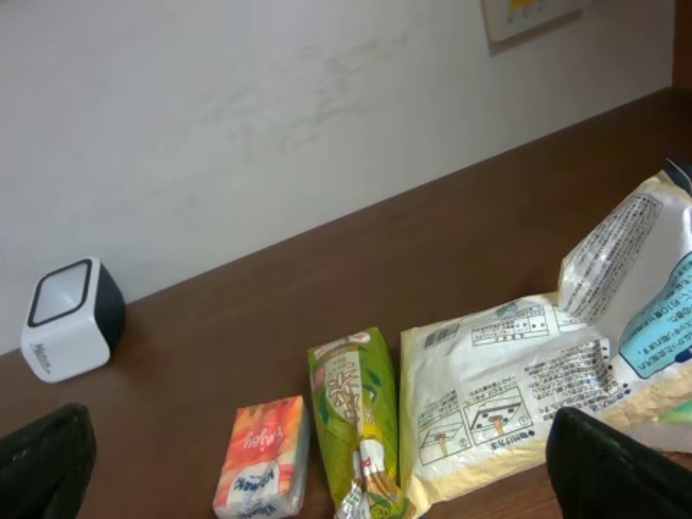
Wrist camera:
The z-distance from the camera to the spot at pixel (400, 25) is 55.1 cm.
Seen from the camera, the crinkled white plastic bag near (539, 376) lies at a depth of 22.8 cm.
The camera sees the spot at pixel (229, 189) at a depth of 59.3 cm.
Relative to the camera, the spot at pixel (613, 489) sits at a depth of 7.7 cm.
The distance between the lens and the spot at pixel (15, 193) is 54.0 cm.
